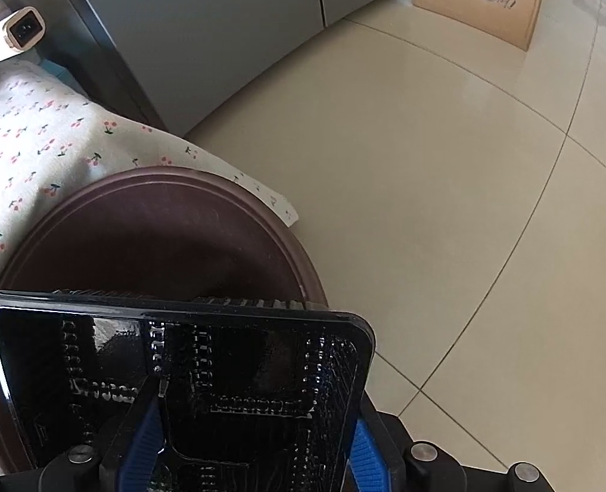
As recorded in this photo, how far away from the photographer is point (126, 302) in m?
0.093

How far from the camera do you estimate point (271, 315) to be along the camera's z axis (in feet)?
0.303

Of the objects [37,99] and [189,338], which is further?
[37,99]

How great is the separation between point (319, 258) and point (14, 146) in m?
0.392

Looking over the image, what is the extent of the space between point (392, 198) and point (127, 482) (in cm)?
51.7

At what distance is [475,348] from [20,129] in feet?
1.887

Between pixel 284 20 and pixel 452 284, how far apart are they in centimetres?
52.3

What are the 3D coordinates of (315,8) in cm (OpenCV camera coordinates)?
(4.1, -47.2, 61.9)

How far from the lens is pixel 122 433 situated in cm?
7.5

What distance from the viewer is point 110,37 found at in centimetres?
36.3

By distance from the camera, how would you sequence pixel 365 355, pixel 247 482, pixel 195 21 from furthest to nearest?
pixel 195 21 > pixel 247 482 > pixel 365 355

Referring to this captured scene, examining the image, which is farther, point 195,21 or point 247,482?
point 195,21

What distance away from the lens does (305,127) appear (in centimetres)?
60.4

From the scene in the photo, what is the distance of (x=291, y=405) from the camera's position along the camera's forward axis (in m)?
0.116

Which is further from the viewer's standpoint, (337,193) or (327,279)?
(337,193)

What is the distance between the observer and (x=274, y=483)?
0.117 m

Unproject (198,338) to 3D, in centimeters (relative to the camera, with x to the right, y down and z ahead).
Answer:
(-3.3, 2.9, 11.1)

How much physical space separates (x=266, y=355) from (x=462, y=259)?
1.447 ft

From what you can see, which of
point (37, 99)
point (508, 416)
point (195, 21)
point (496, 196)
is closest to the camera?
point (37, 99)

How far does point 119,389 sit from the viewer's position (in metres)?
0.110

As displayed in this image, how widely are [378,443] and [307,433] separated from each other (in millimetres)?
42

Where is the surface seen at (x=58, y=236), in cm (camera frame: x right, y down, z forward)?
(-18.3, -1.2, 23.3)

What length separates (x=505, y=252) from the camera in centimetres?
48.5
